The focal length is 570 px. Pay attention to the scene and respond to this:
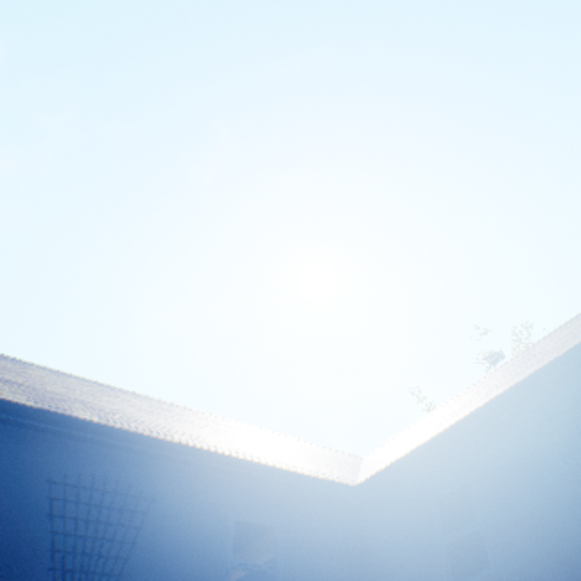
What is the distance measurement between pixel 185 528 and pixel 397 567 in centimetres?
378

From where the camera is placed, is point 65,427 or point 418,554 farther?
point 418,554

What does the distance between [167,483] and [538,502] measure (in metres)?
5.81

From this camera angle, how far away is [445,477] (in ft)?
32.0

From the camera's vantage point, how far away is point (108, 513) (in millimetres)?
8740

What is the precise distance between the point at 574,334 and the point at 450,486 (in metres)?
3.69

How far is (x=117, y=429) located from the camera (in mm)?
9130

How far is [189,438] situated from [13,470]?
9.49ft

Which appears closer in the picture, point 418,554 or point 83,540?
point 83,540

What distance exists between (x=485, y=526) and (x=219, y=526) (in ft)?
14.1

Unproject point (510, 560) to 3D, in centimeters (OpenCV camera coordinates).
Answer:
(332, 410, 806)

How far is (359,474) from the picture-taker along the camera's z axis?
13654 mm

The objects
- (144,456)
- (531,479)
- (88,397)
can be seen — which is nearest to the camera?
(531,479)

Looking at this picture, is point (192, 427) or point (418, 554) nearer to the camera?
point (418, 554)

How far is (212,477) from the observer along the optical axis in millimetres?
10011

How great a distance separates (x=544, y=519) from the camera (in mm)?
7840

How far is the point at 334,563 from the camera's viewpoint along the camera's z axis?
10.3 m

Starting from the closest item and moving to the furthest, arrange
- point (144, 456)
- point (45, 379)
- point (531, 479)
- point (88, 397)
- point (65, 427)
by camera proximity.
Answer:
1. point (531, 479)
2. point (65, 427)
3. point (144, 456)
4. point (88, 397)
5. point (45, 379)

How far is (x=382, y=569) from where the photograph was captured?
1021cm

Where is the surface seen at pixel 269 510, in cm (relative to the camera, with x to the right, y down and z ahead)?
(-29, 391, 1023)

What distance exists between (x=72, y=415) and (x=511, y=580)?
6.85 m

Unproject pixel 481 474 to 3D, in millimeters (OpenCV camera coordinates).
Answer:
(3232, 3117, 9130)

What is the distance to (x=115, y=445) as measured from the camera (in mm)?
9333
